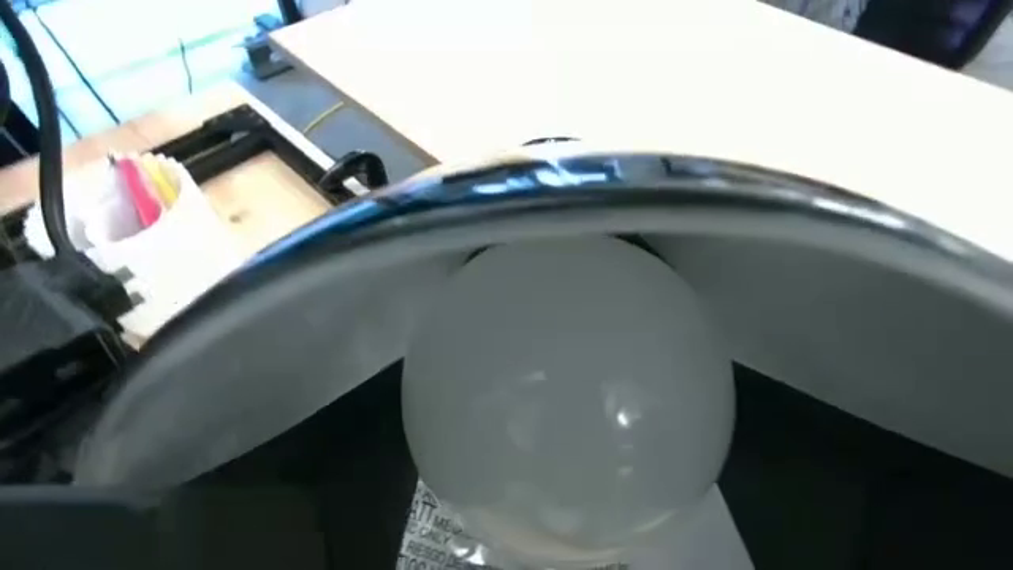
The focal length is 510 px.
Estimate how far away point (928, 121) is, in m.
0.751
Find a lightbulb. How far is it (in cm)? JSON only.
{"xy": [567, 402], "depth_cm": 7.8}
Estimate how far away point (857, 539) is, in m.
0.061
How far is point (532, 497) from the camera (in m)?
0.079
